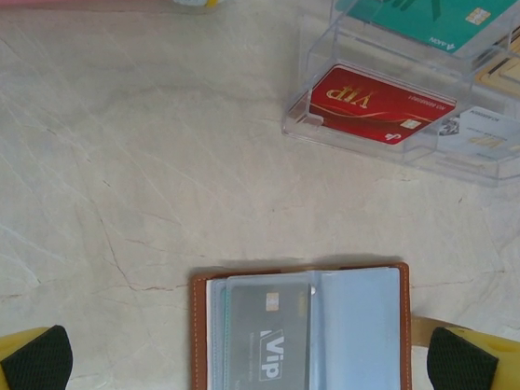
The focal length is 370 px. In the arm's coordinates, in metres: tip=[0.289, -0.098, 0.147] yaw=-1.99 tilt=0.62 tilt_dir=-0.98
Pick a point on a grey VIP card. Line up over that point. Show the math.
Grey VIP card: pixel (268, 343)
Where the gripper would land: (168, 281)
Error right in the picture ≈ 0.059 m
Error up in the picture ≈ -0.039 m
Picture right, in the arm's axes = (cos(yaw), sin(yaw)) = (cos(-1.99), sin(-1.99)) = (-0.407, -0.913)
Picture up, in the arm's axes = (-sin(yaw), cos(yaw)) = (0.913, -0.407)
Move = error right × picture right + error up × picture up = 0.059 × (-0.407, -0.913) + (-0.039) × (0.913, -0.407) = (-0.060, -0.038) m
New position = tip + move = (0.289, -0.098) + (-0.060, -0.038) = (0.229, -0.136) m
Distance to move = √((-0.060)² + (-0.038)²) = 0.071 m
Lined up already (within 0.02 m)? 0.071 ≥ 0.02, so no
